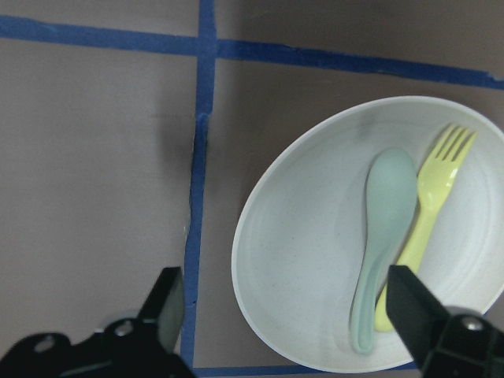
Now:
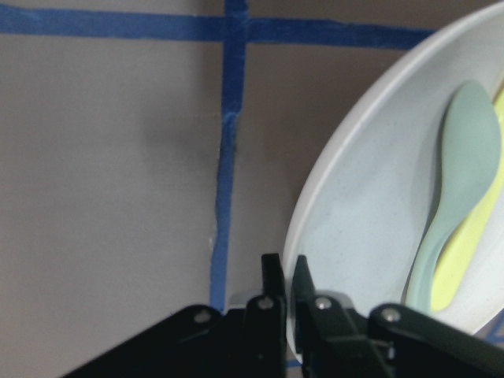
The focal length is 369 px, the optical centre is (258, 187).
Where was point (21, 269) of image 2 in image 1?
[41, 235]
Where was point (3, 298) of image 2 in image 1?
[21, 265]
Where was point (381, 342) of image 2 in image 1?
on the gripper
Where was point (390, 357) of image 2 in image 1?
on the gripper
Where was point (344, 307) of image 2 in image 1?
on the gripper
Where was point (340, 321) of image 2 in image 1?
on the gripper
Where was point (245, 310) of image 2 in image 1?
on the gripper
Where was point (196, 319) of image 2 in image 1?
on the gripper
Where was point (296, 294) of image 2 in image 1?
on the gripper
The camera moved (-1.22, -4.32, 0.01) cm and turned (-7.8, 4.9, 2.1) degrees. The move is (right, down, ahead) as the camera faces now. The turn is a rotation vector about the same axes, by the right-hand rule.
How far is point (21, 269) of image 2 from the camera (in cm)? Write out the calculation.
Same point in image 1: (41, 235)
Lens distortion: small
With the camera's turn undone = (41, 235) rotated by (7.8, -4.9, -2.1) degrees = (0, 195)
Parallax in y = 195 - 269 = -74 px
Pixels from centre = 195 - 187 = 8 px
Depth = (focal length · move down - pixels from centre · move ahead) / parallax = (369 · (-4.32) - 8 · 0.01) / (-74) = (-1594.08 - 0.08) / (-74) = -1594.16 / (-74) = 21.5 cm
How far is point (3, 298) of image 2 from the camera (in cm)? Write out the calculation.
Same point in image 1: (21, 265)
Lens distortion: small
With the camera's turn undone = (21, 265) rotated by (7.8, -4.9, -2.1) degrees = (-18, 226)
Parallax in y = 226 - 298 = -72 px
Pixels from centre = 226 - 187 = 39 px
Depth = (focal length · move down - pixels from centre · move ahead) / parallax = (369 · (-4.32) - 39 · 0.01) / (-72) = (-1594.08 - 0.39) / (-72) = -1594.47 / (-72) = 22.1 cm
